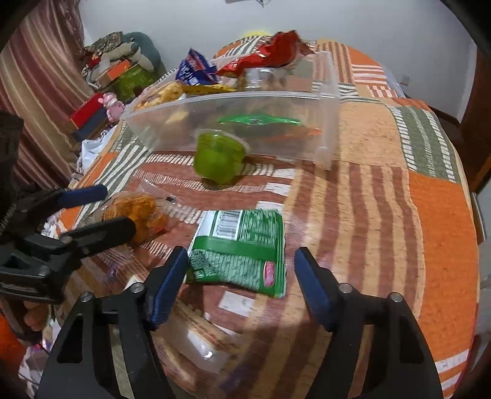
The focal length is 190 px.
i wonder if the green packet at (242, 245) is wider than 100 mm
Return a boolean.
false

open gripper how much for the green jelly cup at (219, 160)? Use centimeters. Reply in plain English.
The green jelly cup at (219, 160) has a width of 5.0 cm.

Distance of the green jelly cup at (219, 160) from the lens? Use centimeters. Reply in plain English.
The range from the camera to the green jelly cup at (219, 160) is 16.6 cm.

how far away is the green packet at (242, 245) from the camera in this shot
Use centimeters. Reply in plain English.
Relative to the camera, the green packet at (242, 245) sits at a depth of 11.3 cm.

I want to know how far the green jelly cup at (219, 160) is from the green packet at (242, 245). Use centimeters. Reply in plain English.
A string stretched from the green jelly cup at (219, 160) to the green packet at (242, 245) would measure 8.6 cm.

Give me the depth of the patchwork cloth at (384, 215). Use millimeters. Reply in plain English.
Measured from the camera, the patchwork cloth at (384, 215) is 119 mm away.

